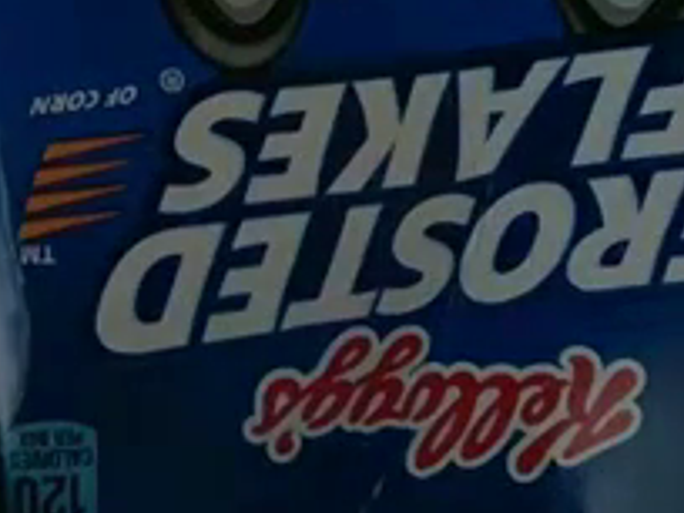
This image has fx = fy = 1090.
[request] Give the depth of the surface at (675, 296) relative to the camera. No need to be exact.
[reply] ~8 centimeters
[request] Give the depth of the surface at (518, 266) relative to the camera. No need to be exact.
[reply] ~8 centimeters
[request] Give the depth of the surface at (98, 8) relative to the camera. No need to be exact.
[reply] ~8 centimeters
[request] Give the depth of the surface at (628, 387) relative to the camera. No need to be exact.
[reply] ~8 centimeters
[request] Give the depth of the surface at (440, 55) relative to the camera. No need to be exact.
[reply] ~8 centimeters
[request] Give the depth of the surface at (145, 363) relative to the camera. No need to be exact.
[reply] ~8 centimeters
[request] Please tell me the depth of the surface at (206, 31) as seen from the camera. No need to be exact.
[reply] ~8 centimeters
[request] Estimate, in the real 3D scene, the distance from the surface at (628, 387) to the surface at (440, 55). No need to be exact.
[reply] ~3 centimeters
